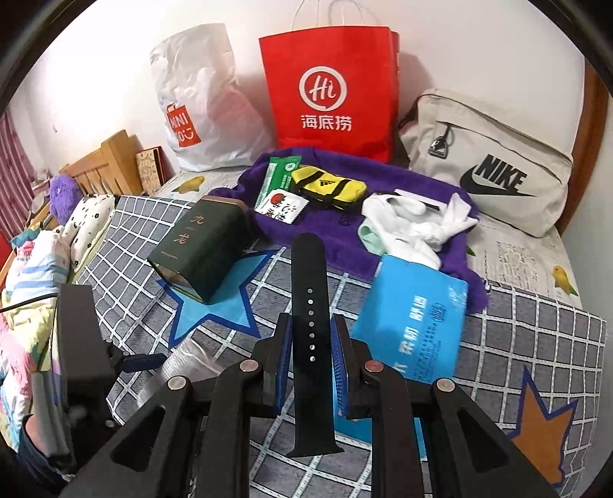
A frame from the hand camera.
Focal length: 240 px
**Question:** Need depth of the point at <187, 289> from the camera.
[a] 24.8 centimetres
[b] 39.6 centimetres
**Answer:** a

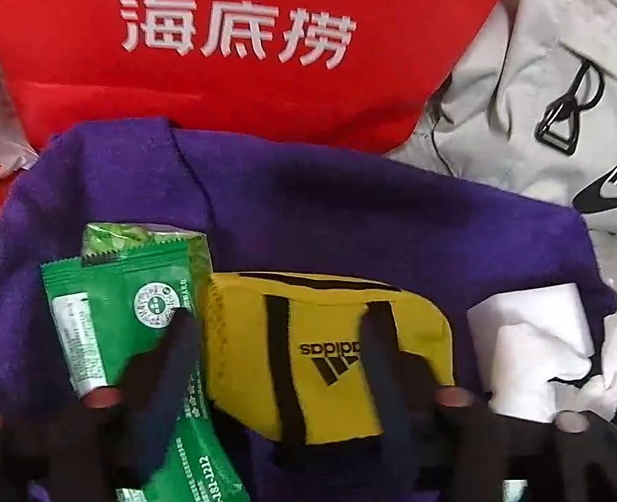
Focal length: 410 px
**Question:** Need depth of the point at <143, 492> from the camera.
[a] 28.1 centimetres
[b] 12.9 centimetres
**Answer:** b

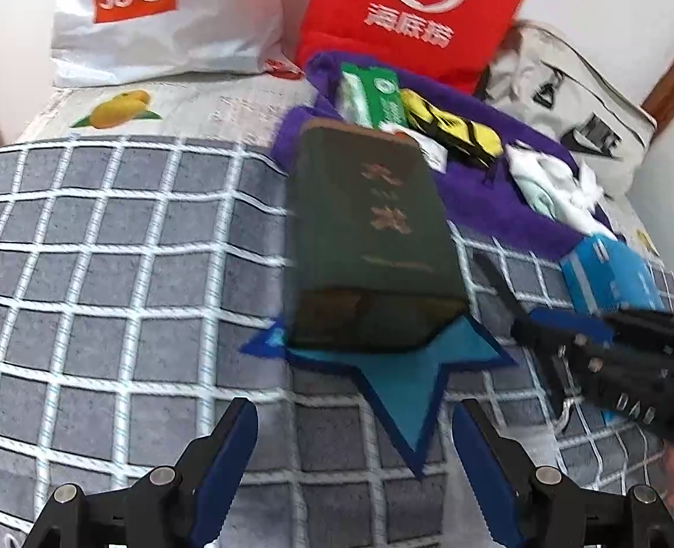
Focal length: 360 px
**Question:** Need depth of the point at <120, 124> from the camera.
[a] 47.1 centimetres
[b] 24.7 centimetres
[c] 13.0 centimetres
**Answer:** b

